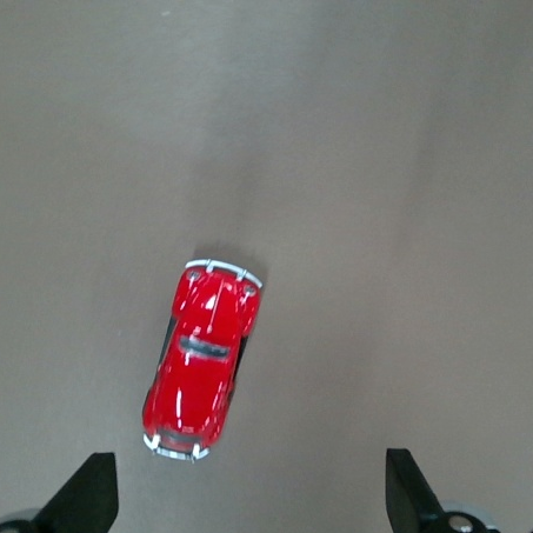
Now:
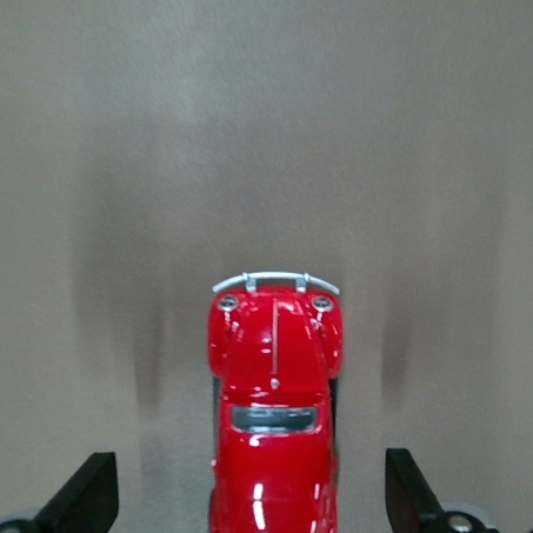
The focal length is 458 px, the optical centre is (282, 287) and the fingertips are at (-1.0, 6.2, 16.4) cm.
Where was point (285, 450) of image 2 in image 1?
[204, 368]
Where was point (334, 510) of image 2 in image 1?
[224, 414]
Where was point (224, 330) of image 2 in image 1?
[187, 291]
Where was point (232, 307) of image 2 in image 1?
[195, 278]
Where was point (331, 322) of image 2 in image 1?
[251, 303]
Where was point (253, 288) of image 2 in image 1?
[210, 271]
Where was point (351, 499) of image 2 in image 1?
[236, 411]
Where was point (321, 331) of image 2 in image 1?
[244, 306]
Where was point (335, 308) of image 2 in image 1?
[256, 295]
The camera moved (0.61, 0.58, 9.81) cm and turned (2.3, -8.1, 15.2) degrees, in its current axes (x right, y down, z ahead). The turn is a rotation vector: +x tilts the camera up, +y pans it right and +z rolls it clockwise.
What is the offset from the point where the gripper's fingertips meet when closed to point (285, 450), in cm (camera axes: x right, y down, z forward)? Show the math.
Match in image 1: (204, 368)
Lens distortion: small
Corrected for the turn = (204, 368) rotated by (-2.3, 8.1, -15.2) degrees = (295, 395)
Shift in y = 395 - 450 = -55 px
Pixels from centre = 395 - 287 = 108 px
Depth = (focal length × move down - pixels from centre × move ahead) / shift = (458 × 0.58 - 108 × 9.81) / (-55) = (265.64 - 1059.48) / (-55) = -793.84 / (-55) = 14.4 cm
Right of the camera = (x - centre x) × depth / focal length = (285 - 282) × 14.4 / 458 = 0.1 cm
Down from the camera = (y - centre y) × depth / focal length = (450 - 287) × 14.4 / 458 = 5.1 cm
Offset = (right, down, depth) - fingertips = (0.1, 5.1, 14.4) - (-1.0, 6.2, 16.4) = (1.1, -1.1, -2.0) cm
If I closed now, would that point be between the fingertips? maybe
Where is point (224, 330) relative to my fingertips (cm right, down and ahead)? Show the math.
Match in image 1: (187, 291)
Lens distortion: small
Corrected for the turn = (187, 291) rotated by (-2.3, 8.1, -15.2) degrees = (259, 325)
Shift in x = 259 - 224 = 35 px
Pixels from centre = 259 - 282 = -23 px
Depth = (focal length × move right - pixels from centre × move ahead) / shift = (458 × 0.61 - (-23) × 9.81) / 35 = (279.38 - (-225.63)) / 35 = 505.01 / 35 = 14.4 cm
Right of the camera = (x - centre x) × depth / focal length = (224 - 282) × 14.4 / 458 = -1.8 cm
Down from the camera = (y - centre y) × depth / focal length = (330 - 287) × 14.4 / 458 = 1.4 cm
Offset = (right, down, depth) - fingertips = (-1.8, 1.4, 14.4) - (-1.0, 6.2, 16.4) = (-0.8, -4.8, -2.0) cm
If I closed now, would that point be between the fingertips? no
